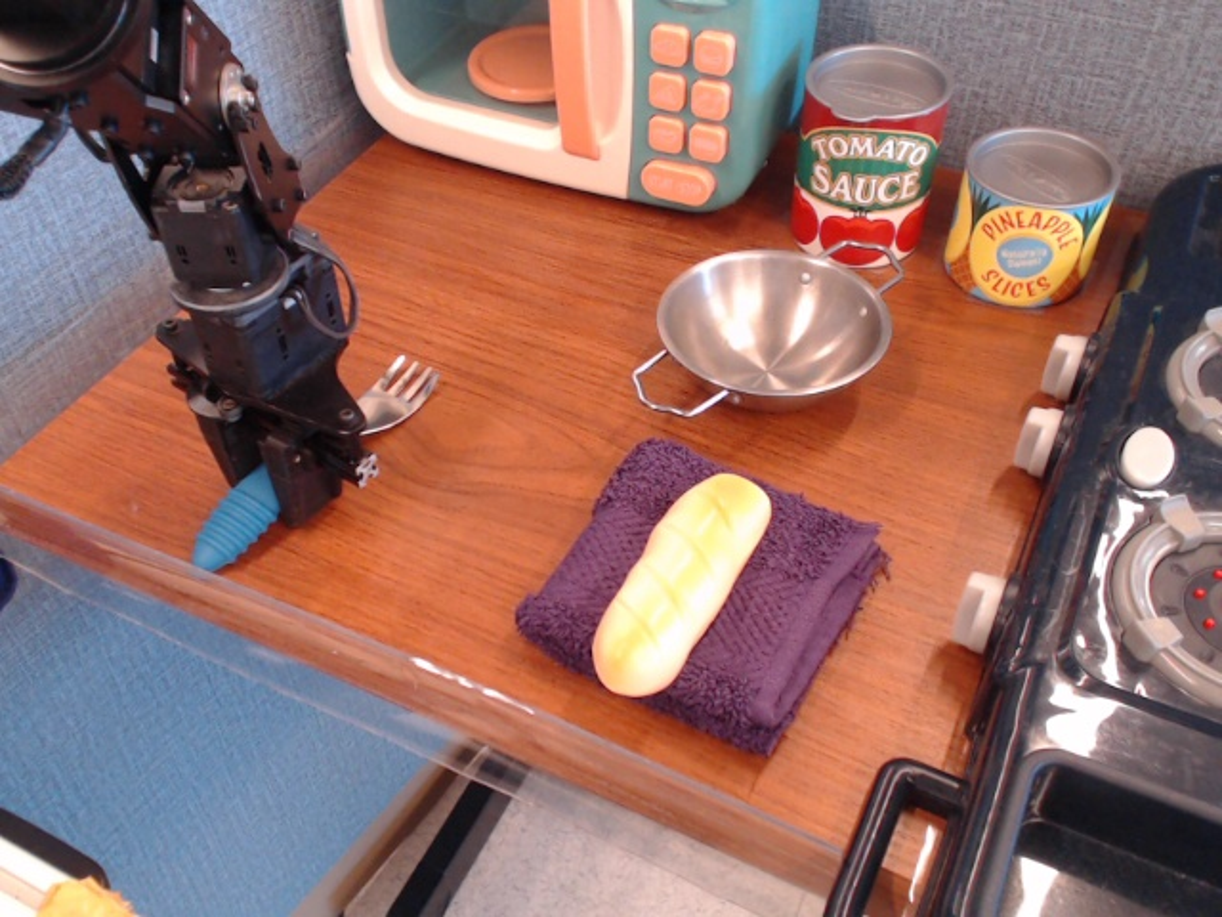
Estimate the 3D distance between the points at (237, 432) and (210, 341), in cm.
5.3
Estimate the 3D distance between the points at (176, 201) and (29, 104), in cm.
6.3
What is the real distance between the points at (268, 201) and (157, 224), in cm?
4.3
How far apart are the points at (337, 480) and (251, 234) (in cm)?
11.7
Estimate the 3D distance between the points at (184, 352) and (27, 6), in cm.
19.7
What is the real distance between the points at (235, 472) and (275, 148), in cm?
14.1
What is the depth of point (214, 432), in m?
0.445
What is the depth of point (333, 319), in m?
0.430
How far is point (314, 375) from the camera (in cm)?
42.6
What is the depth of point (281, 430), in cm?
42.6
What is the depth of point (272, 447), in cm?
42.3
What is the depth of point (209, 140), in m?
0.333
